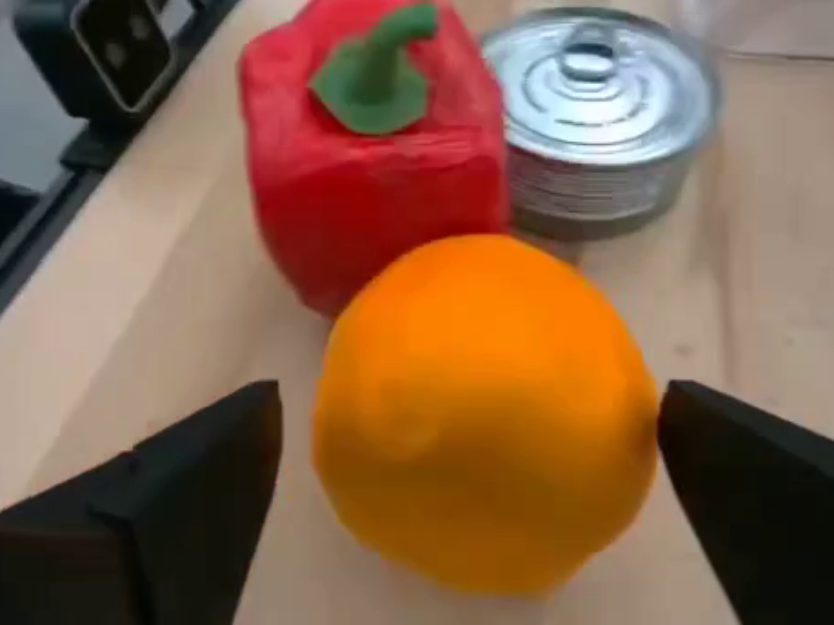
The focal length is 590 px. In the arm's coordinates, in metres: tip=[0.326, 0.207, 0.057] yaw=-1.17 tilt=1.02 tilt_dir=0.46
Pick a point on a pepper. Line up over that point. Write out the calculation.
Pepper: pixel (369, 144)
Where the gripper would land: (468, 401)
Offset right in the image ≈ -0.018 m
Offset up in the image ≈ 0.054 m
Image right, in the arm's axes = (cos(yaw), sin(yaw)) = (cos(-1.17), sin(-1.17)) = (0.390, -0.921)
Image up, in the arm's axes = (-sin(yaw), cos(yaw)) = (0.921, 0.390)
Move = offset right × image right + offset up × image up = -0.018 × (0.390, -0.921) + 0.054 × (0.921, 0.390) = (0.043, 0.038) m
Target = tip + move = (0.326, 0.207) + (0.043, 0.038) = (0.369, 0.245) m
Length of the move = √(0.043² + 0.038²) = 0.057 m
Already lined up (within 0.02 m)? 0.057 ≥ 0.02, so no
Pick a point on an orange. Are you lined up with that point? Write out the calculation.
Orange: pixel (486, 407)
Where the gripper would land: (468, 401)
Offset right in the image ≈ 0.002 m
Offset up in the image ≈ -0.010 m
Image right, in the arm's axes = (cos(yaw), sin(yaw)) = (cos(-1.17), sin(-1.17)) = (0.390, -0.921)
Image up, in the arm's axes = (-sin(yaw), cos(yaw)) = (0.921, 0.390)
Move = offset right × image right + offset up × image up = 0.002 × (0.390, -0.921) + (-0.010) × (0.921, 0.390) = (-0.008, -0.006) m
Target = tip + move = (0.326, 0.207) + (-0.008, -0.006) = (0.318, 0.201) m
Length of the move = √((-0.008)² + (-0.006)²) = 0.010 m
Lined up (within 0.02 m)? 0.010 < 0.02, so yes
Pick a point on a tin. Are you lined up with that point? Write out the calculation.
Tin: pixel (600, 106)
Where the gripper would land: (468, 401)
Offset right in the image ≈ 0.049 m
Offset up in the image ≈ 0.115 m
Image right, in the arm's axes = (cos(yaw), sin(yaw)) = (cos(-1.17), sin(-1.17)) = (0.390, -0.921)
Image up, in the arm's axes = (-sin(yaw), cos(yaw)) = (0.921, 0.390)
Move = offset right × image right + offset up × image up = 0.049 × (0.390, -0.921) + 0.115 × (0.921, 0.390) = (0.125, 0.000) m
Target = tip + move = (0.326, 0.207) + (0.125, 0.000) = (0.451, 0.207) m
Length of the move = √(0.125² + 0.000²) = 0.125 m
Lined up (within 0.02 m)? 0.125 ≥ 0.02, so no
